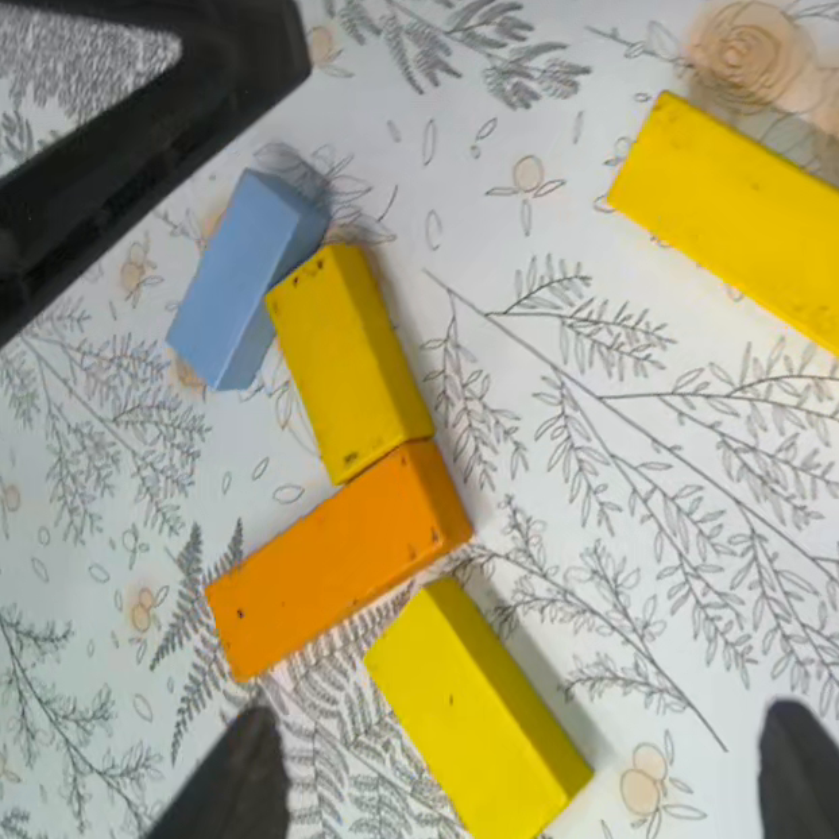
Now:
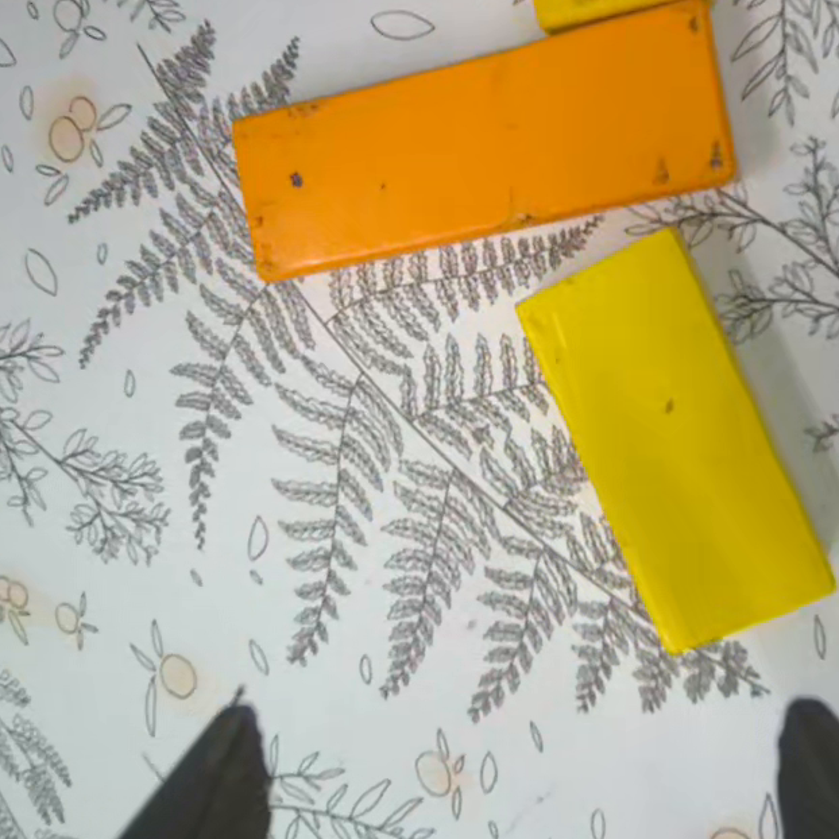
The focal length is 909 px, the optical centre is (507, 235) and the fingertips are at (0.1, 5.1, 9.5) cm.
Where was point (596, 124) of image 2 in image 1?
[374, 534]
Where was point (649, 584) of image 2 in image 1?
[472, 826]
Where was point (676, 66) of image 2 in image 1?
[402, 487]
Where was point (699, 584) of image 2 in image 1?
[498, 818]
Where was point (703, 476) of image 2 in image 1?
[478, 743]
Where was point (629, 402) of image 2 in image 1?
[429, 705]
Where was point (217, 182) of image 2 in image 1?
[214, 623]
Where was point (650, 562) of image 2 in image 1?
[466, 811]
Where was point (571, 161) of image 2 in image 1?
[368, 560]
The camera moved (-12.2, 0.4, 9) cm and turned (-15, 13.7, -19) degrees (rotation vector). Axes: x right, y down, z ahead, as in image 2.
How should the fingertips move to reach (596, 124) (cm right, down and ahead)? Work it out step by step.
Match in image 1: (374, 534)
Lens distortion: small
Without the rotation = (374, 534) rotated by (15, -13.7, 19) degrees = (97, 204)
Disparity in x = 97 - 596 = -499 px
Pixels from centre = 97 - 507 = -410 px
Depth = (focal length * move right - pixels from centre * move ahead) / disparity = (909 * (-12.2) - (-410) * 9) / (-499) = (-11089.8 - (-3690)) / (-499) = -7399.8 / (-499) = 14.8 cm
Right of the camera = (x - centre x) * depth / focal length = (596 - 507) * 14.8 / 909 = 1.4 cm
Down from the camera = (y - centre y) * depth / focal length = (124 - 235) * 14.8 / 909 = -1.8 cm
Offset = (right, down, depth) - fingertips = (1.4, -1.8, 14.8) - (0.1, 5.1, 9.5) = (1.3, -6.9, 5.3) cm
Would closing now pinch that exact spot? no
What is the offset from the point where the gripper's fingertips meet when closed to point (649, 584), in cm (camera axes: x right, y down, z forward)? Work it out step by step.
Match in image 1: (472, 826)
Lens distortion: small
Without the rotation = (472, 826) rotated by (15, -13.7, 19) degrees = (124, 484)
Disparity in x = 124 - 649 = -525 px
Pixels from centre = 124 - 507 = -383 px
Depth = (focal length * move right - pixels from centre * move ahead) / disparity = (909 * (-12.2) - (-383) * 9) / (-525) = (-11089.8 - (-3447)) / (-525) = -7642.8 / (-525) = 14.6 cm
Right of the camera ≈ 2.3 cm
Down from the camera ≈ 5.2 cm
Offset = (right, down, depth) - fingertips = (2.3, 5.2, 14.6) - (0.1, 5.1, 9.5) = (2.2, 0.1, 5.1) cm
Would closing now pinch that exact spot? no
